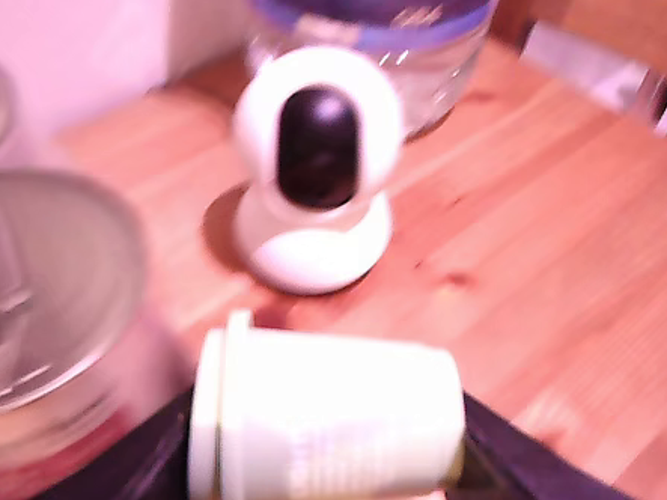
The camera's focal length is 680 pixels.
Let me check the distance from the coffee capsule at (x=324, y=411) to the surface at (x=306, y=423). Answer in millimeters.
3
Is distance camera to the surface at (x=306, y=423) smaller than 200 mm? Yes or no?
yes
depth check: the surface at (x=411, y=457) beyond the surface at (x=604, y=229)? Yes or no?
no
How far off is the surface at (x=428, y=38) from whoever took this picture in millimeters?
381
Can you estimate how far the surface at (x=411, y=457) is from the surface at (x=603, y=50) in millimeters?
548
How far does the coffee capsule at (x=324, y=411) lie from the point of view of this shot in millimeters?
100
